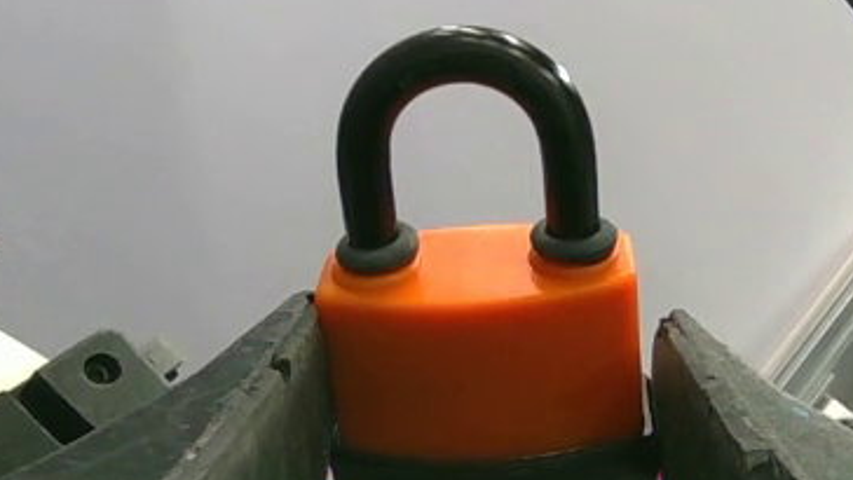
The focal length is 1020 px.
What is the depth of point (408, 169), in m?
0.80
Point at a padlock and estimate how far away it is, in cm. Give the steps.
Location: (495, 460)
Edges: (318, 306), (635, 272)
Span in the image = √((635 - 318)² + (306 - 272)²) = 319 px
True span ≈ 4.0 cm
Distance = focal length × true span / span in the image = 1020 × 4.0 / 319 = 12.8 cm
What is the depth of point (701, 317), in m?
0.88
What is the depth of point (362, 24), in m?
0.78
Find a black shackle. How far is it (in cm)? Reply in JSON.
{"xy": [481, 57], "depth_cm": 11.9}
